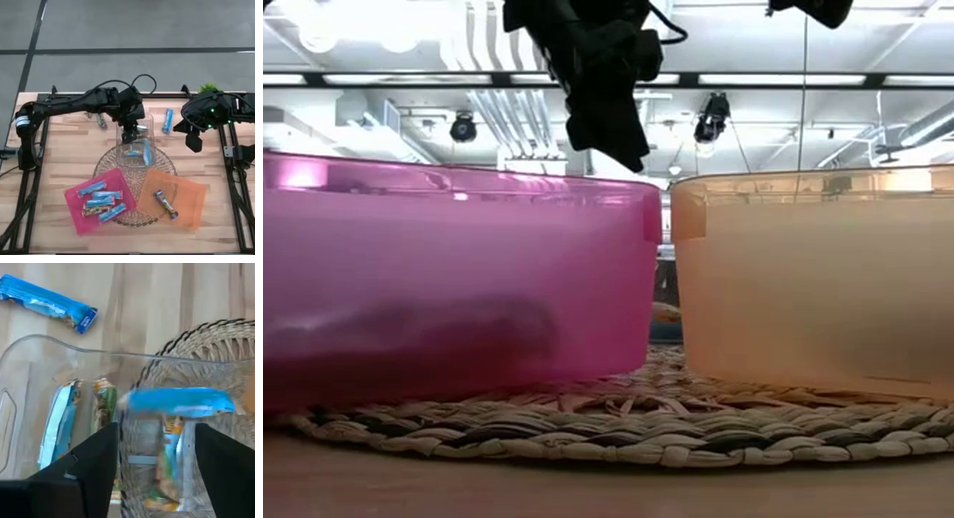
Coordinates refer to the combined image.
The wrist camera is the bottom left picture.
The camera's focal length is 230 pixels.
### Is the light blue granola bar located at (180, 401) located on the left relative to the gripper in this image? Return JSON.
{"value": false}

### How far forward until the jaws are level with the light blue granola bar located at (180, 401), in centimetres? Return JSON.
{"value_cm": 13.1}

